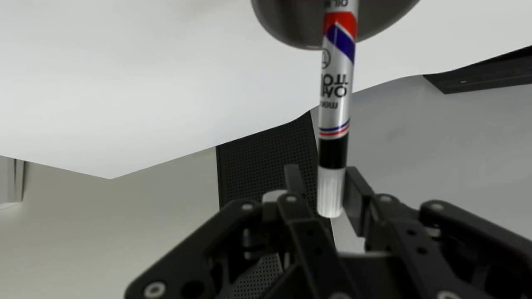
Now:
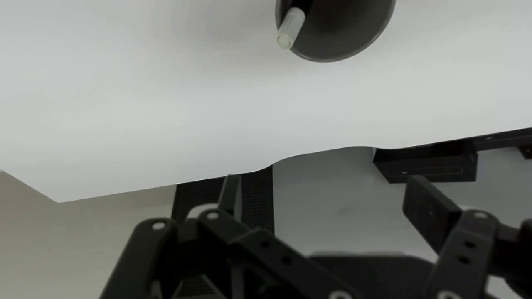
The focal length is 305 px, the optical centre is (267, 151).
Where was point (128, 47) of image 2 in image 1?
[107, 39]
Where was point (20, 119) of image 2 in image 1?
[41, 126]
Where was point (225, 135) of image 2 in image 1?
[246, 97]
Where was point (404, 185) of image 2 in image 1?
[463, 94]
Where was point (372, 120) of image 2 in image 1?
[420, 46]
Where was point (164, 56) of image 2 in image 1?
[150, 38]
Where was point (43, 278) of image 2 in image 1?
[125, 231]
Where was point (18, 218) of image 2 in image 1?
[89, 182]
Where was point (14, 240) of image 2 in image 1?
[92, 201]
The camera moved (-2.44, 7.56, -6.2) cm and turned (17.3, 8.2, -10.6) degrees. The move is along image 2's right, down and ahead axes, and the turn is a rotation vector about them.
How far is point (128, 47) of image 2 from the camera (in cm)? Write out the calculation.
In image 1: (107, 39)
Lens distortion: small
With the camera's turn undone = (107, 39) rotated by (-17.3, -8.2, 10.6) degrees = (78, 99)
Shift in y = 99 - 47 = 52 px
Pixels from centre = 99 - 151 = -52 px
Depth = (focal length * move down - pixels from centre * move ahead) / shift = (305 * 7.56 - (-52) * (-6.2)) / 52 = (2305.8 - 322.4) / 52 = 1983.4 / 52 = 38.1 cm
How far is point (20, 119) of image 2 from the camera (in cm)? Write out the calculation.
In image 1: (41, 126)
Lens distortion: small
With the camera's turn undone = (41, 126) rotated by (-17.3, -8.2, 10.6) degrees = (-34, 170)
Shift in x = -34 - 20 = -54 px
Pixels from centre = -34 - 267 = -301 px
Depth = (focal length * move right - pixels from centre * move ahead) / shift = (305 * (-2.44) - (-301) * (-6.2)) / (-54) = (-744.2 - 1866.2) / (-54) = -2610.4 / (-54) = 48.3 cm
